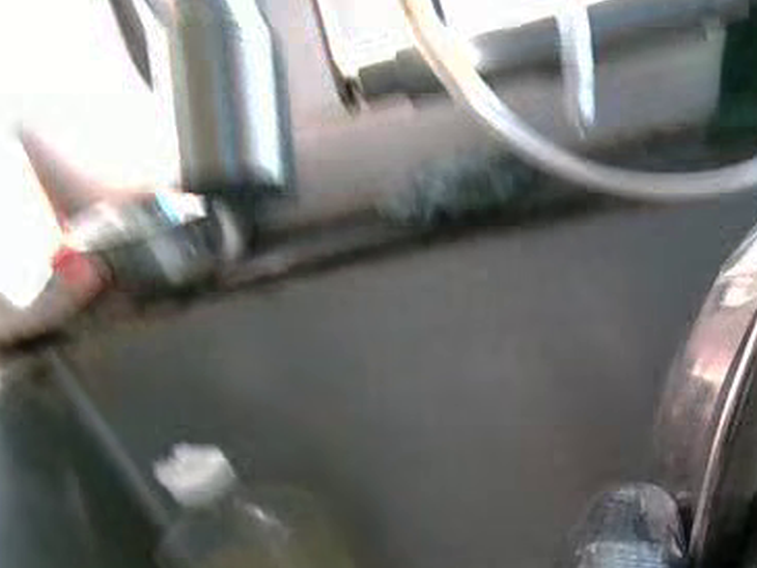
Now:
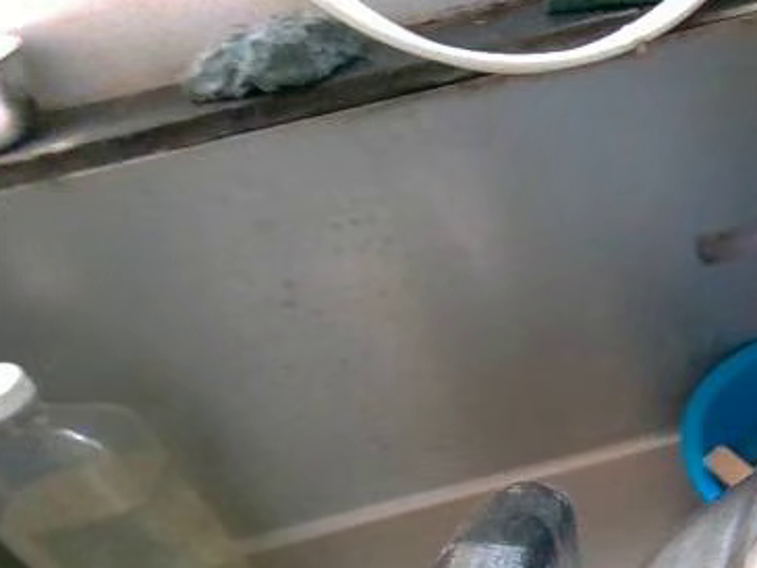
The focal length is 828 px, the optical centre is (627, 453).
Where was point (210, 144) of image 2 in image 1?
[399, 261]
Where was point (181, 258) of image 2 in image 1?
[363, 358]
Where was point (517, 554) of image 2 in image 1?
on the gripper
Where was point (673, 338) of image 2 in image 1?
out of view
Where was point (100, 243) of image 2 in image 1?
[298, 345]
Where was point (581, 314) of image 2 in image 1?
hidden
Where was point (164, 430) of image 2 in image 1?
[331, 510]
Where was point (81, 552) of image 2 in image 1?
out of view
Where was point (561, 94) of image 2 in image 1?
[710, 216]
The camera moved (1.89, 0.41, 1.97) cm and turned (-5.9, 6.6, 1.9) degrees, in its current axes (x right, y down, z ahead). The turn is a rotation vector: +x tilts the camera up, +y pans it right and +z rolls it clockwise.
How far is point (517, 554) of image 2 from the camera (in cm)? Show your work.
In image 1: it moves with the camera, so can't triangulate
Estimated depth ≈ 7.5 cm
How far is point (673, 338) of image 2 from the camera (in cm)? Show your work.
In image 1: out of view, so can't triangulate
Estimated depth ≈ 44.1 cm
